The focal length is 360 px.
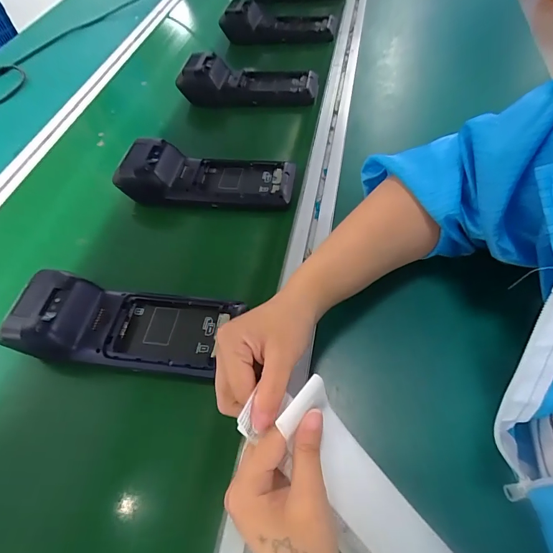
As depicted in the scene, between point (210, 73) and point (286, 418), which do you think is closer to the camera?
point (286, 418)

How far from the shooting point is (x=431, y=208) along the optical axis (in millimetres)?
313

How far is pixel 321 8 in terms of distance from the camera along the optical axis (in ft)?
2.47

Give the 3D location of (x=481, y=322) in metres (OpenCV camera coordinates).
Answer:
(0.195, 0.044, 0.343)

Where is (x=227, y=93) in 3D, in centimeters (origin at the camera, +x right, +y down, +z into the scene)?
(-7.8, -29.4, 58.0)

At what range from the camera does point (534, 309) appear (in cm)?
33.5

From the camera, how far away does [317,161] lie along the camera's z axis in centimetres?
51.3

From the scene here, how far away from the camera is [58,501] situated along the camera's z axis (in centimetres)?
65.0

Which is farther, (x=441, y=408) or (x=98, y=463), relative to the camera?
(x=98, y=463)

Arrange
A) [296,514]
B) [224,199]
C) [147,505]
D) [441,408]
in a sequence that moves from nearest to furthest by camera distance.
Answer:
[296,514] → [441,408] → [224,199] → [147,505]

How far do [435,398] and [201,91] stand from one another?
1.780 ft

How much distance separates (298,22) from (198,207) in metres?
0.48

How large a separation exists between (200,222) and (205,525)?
607mm

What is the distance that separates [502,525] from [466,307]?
0.18 metres

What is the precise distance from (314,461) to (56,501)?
66.2cm

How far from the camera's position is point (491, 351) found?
32.7 cm

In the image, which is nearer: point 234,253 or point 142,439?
point 234,253

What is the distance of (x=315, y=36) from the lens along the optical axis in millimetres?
679

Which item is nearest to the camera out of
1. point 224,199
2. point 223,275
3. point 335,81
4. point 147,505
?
point 224,199

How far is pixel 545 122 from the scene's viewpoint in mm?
234

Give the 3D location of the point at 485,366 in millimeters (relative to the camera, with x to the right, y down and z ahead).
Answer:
(186, 80, 322)

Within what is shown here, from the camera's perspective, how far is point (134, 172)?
1.414 ft

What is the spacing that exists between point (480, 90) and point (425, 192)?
3.746ft
